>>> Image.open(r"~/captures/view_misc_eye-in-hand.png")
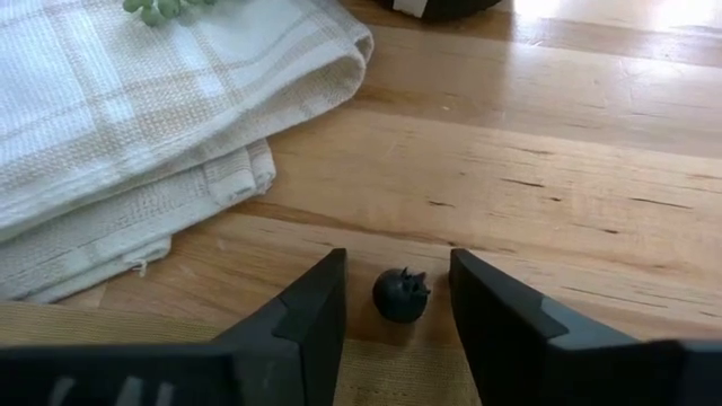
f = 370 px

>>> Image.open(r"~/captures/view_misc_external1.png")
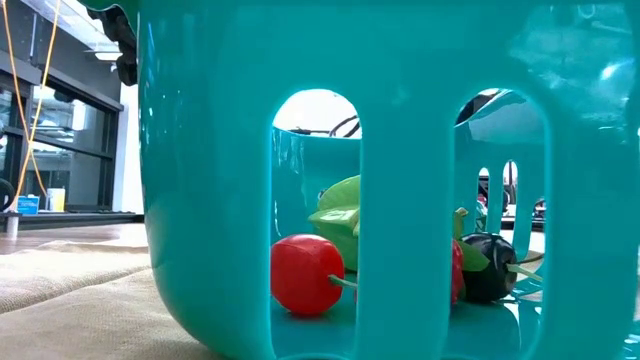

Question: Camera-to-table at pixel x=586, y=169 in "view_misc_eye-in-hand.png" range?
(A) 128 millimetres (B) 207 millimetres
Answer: (A)

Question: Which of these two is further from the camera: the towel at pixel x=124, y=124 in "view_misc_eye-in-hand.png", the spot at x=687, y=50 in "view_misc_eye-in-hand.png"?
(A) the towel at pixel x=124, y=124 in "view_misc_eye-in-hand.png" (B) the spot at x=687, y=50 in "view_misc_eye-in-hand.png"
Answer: (B)

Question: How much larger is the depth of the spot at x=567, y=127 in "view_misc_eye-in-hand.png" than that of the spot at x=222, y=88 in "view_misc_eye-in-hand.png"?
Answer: 22 millimetres

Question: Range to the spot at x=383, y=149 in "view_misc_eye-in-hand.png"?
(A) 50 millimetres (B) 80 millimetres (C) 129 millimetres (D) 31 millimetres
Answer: (C)

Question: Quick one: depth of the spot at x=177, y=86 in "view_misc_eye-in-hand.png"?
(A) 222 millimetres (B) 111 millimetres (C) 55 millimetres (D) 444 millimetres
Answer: (B)

